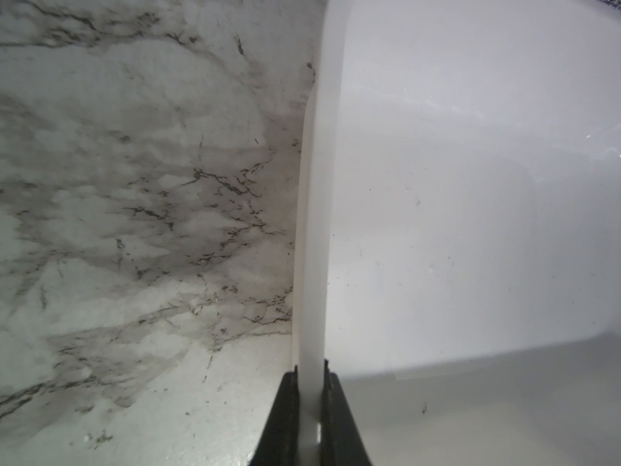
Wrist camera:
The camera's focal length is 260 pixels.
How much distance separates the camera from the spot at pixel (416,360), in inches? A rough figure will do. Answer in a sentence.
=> The spot at pixel (416,360) sits 7 in from the camera.
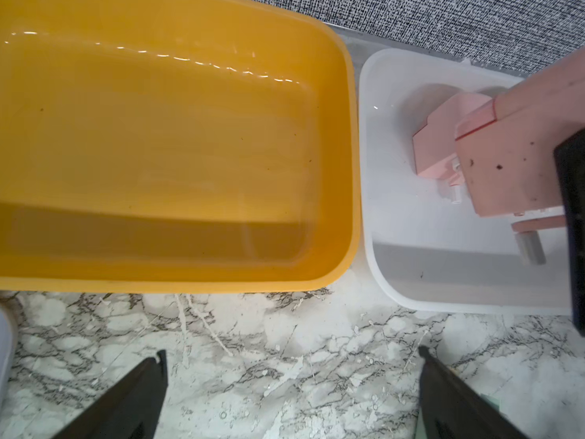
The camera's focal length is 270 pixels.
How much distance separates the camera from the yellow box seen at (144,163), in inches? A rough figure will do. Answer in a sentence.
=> The yellow box seen at (144,163) sits 10 in from the camera.
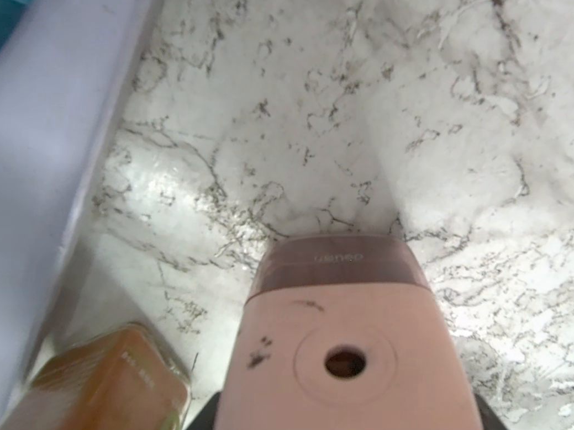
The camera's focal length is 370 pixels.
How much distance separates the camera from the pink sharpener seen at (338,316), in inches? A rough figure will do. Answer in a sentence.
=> The pink sharpener seen at (338,316) sits 3 in from the camera.
